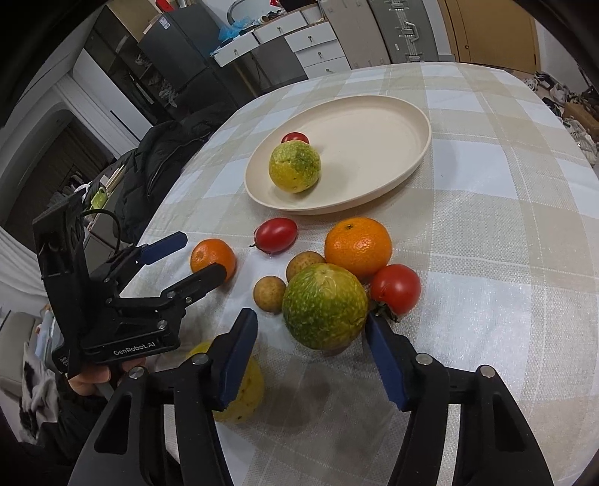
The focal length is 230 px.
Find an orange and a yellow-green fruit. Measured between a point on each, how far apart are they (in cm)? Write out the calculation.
Orange: pixel (212, 258), depth ≈ 18.6 cm
Yellow-green fruit: pixel (295, 168), depth ≈ 18.6 cm
Offset in the image plane ≈ 10.6 cm
Depth offset = 18.6 - 18.6 = 0.0 cm
Straight-line distance = sqrt(offset in the image plane^2 + depth offset^2) = sqrt(10.6^2 + 0.0^2) = 10.6 cm
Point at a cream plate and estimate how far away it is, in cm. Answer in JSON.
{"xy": [393, 123], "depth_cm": 22.4}
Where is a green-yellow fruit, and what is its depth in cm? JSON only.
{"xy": [324, 311], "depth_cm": 10.3}
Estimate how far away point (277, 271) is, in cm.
19.4
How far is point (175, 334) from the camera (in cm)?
11.7
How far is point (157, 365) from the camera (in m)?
0.20
